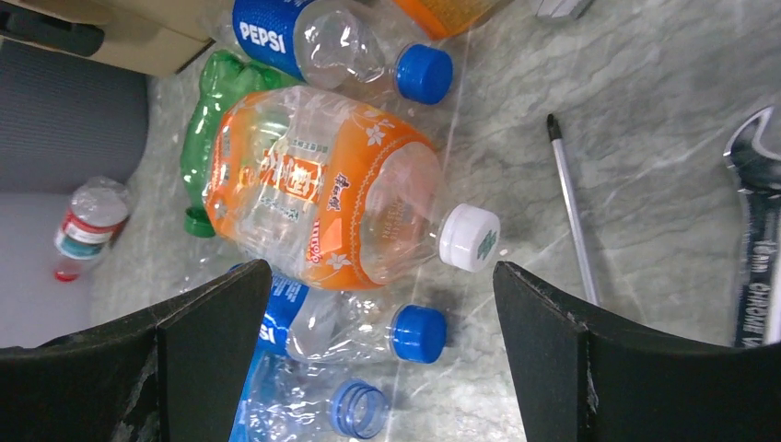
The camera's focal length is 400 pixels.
Which way must you shift to be aligned with the wrench: left or right?
Right
Tool tip moves 0.6 inches along its heading. Still short of the wrench afterwards? (Y/N)
Y
